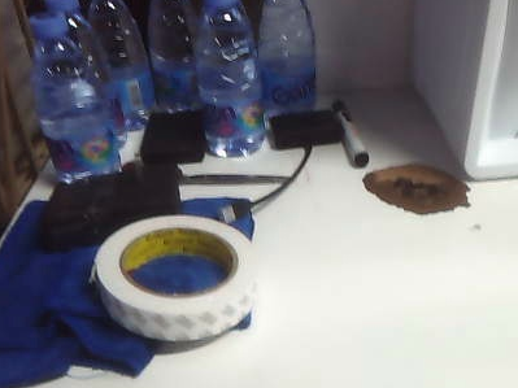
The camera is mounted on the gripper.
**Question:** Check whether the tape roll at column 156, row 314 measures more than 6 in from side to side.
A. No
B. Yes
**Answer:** A. No

